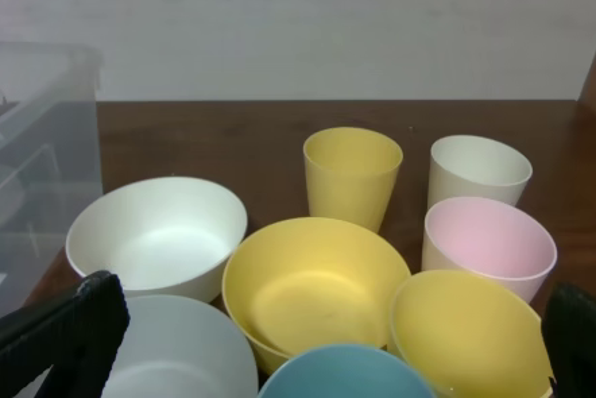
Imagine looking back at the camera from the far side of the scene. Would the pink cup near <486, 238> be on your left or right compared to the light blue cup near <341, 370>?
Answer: Left.
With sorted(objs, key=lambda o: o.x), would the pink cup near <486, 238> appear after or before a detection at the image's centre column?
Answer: After.
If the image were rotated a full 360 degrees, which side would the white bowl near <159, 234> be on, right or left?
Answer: Left.
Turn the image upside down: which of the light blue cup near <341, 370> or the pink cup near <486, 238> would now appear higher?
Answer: The light blue cup.
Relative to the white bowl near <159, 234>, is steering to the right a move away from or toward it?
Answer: Away from.
